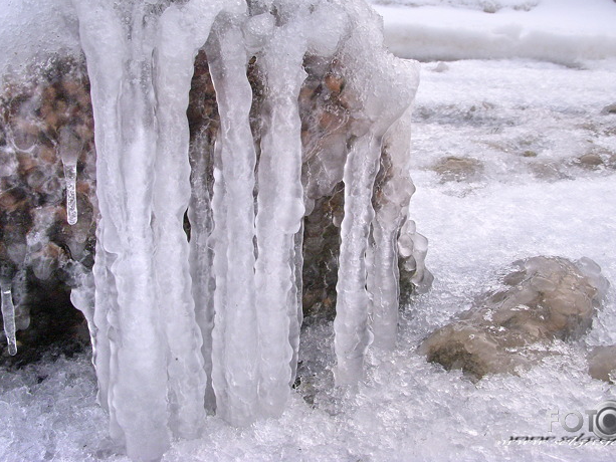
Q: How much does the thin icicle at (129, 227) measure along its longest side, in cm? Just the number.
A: 33.8
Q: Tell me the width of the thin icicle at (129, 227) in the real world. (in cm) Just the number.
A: 3.4
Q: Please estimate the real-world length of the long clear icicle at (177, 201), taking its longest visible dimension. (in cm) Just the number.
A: 33.0
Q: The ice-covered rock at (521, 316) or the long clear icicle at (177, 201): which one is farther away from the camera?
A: ice-covered rock
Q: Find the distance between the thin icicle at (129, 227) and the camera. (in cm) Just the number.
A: 71.8
